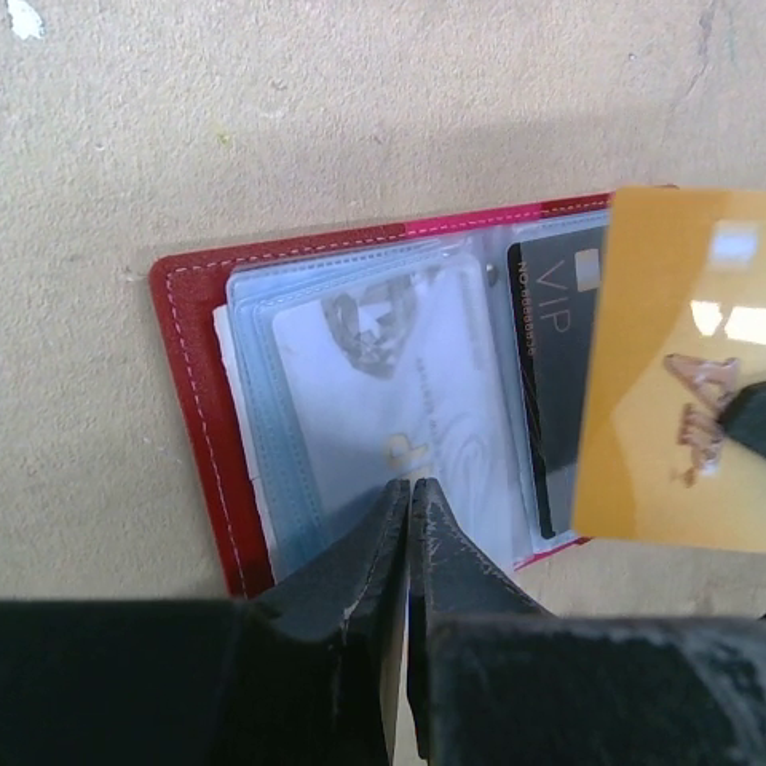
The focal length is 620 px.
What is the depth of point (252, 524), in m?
0.139
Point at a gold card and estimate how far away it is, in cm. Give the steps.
Pixel: (733, 288)
Edge pixels: (701, 546), (749, 191)
Span in the image = √((749 − 701)² + (546 − 191)²) = 358 px
True span ≈ 8.2 cm
Depth = focal length × true span / span in the image = 620 × 8.2 / 358 = 14.2 cm
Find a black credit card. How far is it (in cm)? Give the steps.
Pixel: (552, 270)
Edge pixels: (556, 235), (556, 533)
Span in the image = 533 − 235 = 298 px
True span ≈ 8.6 cm
Depth = focal length × true span / span in the image = 620 × 8.6 / 298 = 17.9 cm
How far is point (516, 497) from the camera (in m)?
0.174
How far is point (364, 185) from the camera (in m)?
0.145
